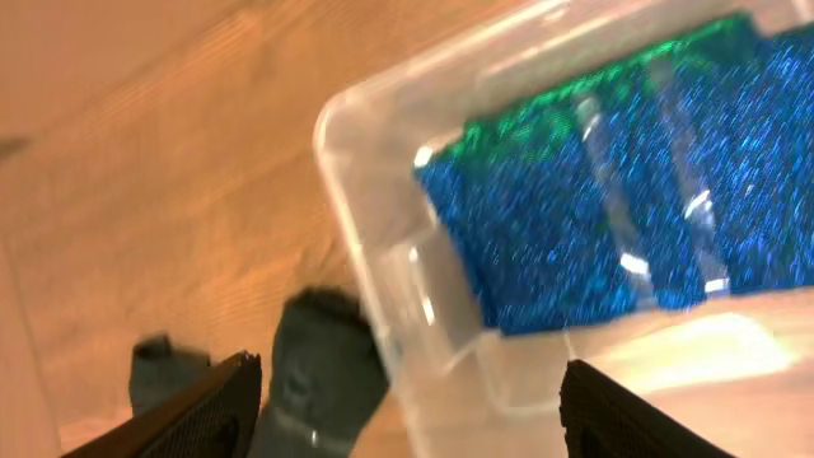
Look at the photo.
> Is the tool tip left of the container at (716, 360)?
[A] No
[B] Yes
B
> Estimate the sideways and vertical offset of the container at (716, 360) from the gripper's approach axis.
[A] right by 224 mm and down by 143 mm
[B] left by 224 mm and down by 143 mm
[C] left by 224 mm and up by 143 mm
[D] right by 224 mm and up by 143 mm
A
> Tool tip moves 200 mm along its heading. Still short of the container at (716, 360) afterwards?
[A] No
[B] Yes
A
